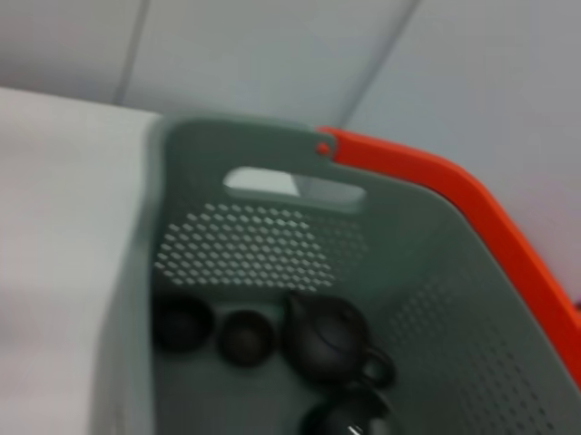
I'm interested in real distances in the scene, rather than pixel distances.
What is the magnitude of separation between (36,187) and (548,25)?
1.424ft

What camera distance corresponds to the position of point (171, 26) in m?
0.58

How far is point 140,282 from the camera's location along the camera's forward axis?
26.3 centimetres

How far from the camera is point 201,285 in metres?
0.44

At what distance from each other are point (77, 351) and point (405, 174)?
26.6cm

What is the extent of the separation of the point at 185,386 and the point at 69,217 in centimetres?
18.1

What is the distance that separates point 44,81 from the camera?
0.59 m

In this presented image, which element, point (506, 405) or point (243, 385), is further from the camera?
point (243, 385)

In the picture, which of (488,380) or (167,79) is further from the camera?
(167,79)

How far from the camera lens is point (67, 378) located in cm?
37.4

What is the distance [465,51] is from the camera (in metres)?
0.50

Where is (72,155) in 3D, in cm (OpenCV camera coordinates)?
(-21.1, -6.1, 52.1)

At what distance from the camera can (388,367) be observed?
0.46 m

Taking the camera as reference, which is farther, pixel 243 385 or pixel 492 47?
pixel 492 47

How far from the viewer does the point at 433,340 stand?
42.2 cm

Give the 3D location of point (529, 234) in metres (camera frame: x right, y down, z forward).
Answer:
(0.168, 0.010, 0.399)

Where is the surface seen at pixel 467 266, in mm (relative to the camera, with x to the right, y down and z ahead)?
(123, 33, 397)

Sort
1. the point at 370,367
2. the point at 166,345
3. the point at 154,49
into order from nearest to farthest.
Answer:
the point at 166,345
the point at 370,367
the point at 154,49

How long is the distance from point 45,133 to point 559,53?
449 mm

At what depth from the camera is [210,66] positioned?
62.1 cm

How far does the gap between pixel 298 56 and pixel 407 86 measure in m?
0.14

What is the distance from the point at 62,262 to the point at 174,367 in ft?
0.41

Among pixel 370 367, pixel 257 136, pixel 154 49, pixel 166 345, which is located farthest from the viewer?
pixel 154 49
